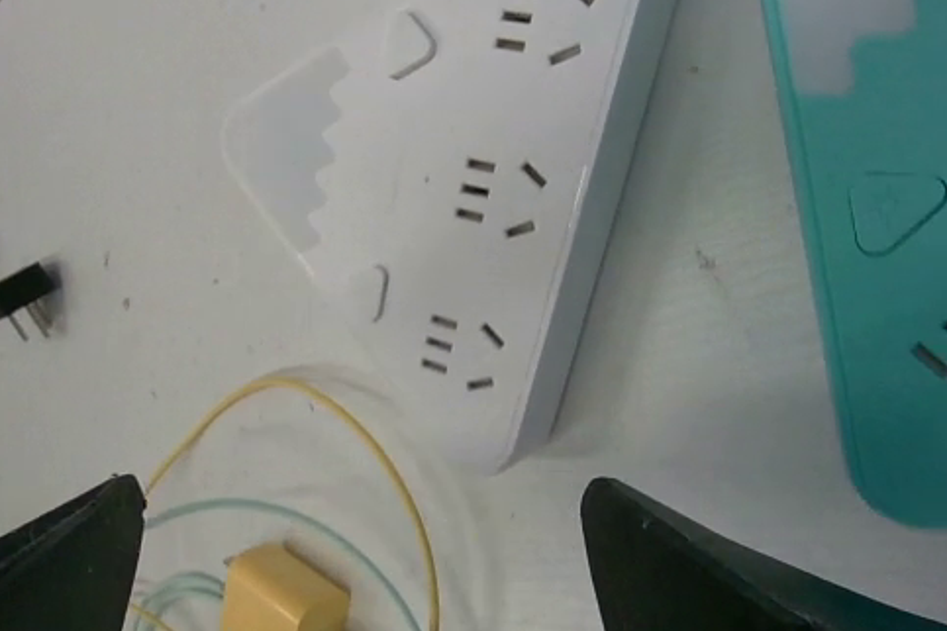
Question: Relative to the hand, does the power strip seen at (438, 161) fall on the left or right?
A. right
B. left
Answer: A

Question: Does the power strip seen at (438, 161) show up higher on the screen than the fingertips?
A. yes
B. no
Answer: A

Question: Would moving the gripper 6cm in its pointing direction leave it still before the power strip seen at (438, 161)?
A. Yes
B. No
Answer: A

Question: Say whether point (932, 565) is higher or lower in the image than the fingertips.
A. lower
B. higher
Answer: A

